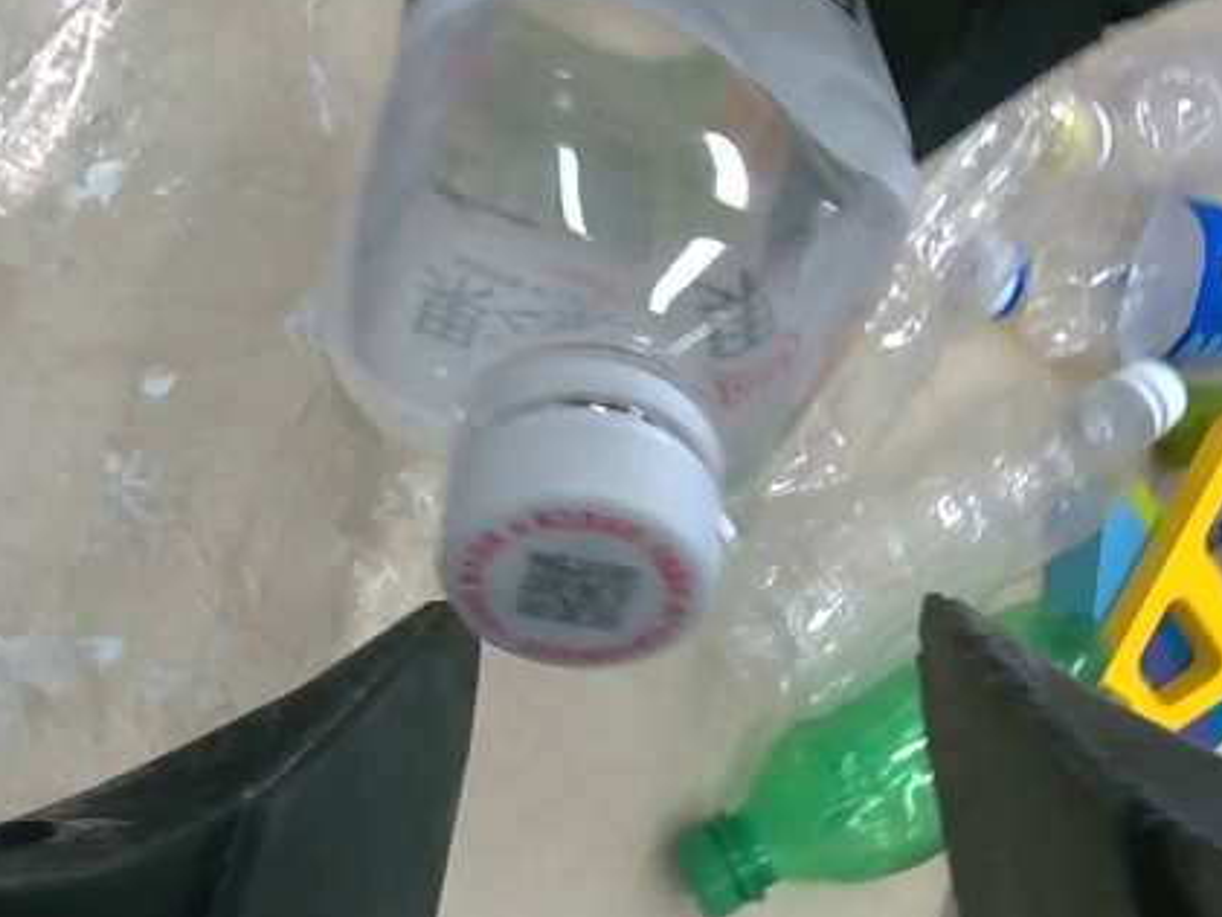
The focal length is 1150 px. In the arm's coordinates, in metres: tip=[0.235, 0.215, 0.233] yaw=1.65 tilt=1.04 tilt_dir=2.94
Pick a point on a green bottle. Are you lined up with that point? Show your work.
Green bottle: pixel (837, 808)
Spot straight below the gripper: (382, 615)
Error right in the image ≈ 0.135 m
Error up in the image ≈ -0.060 m
Image right, in the arm's axes = (cos(yaw), sin(yaw)) = (cos(1.65), sin(1.65)) = (-0.079, 0.997)
Image up, in the arm's axes = (-sin(yaw), cos(yaw)) = (-0.997, -0.079)
Move = error right × image right + error up × image up = 0.135 × (-0.079, 0.997) + (-0.060) × (-0.997, -0.079) = (0.049, 0.139) m
Target = tip + move = (0.235, 0.215) + (0.049, 0.139) = (0.284, 0.354) m
Length of the move = √(0.049² + 0.139²) = 0.147 m
Lined up (within 0.02 m)? 0.147 ≥ 0.02, so no
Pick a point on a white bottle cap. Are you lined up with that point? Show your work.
White bottle cap: pixel (1153, 378)
Spot straight below the gripper: (382, 615)
Error right in the image ≈ 0.280 m
Error up in the image ≈ 0.091 m
Image right, in the arm's axes = (cos(yaw), sin(yaw)) = (cos(1.65), sin(1.65)) = (-0.079, 0.997)
Image up, in the arm's axes = (-sin(yaw), cos(yaw)) = (-0.997, -0.079)
Move = error right × image right + error up × image up = 0.280 × (-0.079, 0.997) + 0.091 × (-0.997, -0.079) = (-0.113, 0.272) m
Target = tip + move = (0.235, 0.215) + (-0.113, 0.272) = (0.122, 0.487) m
Length of the move = √((-0.113)² + 0.272²) = 0.295 m
Lined up (within 0.02 m)? 0.295 ≥ 0.02, so no
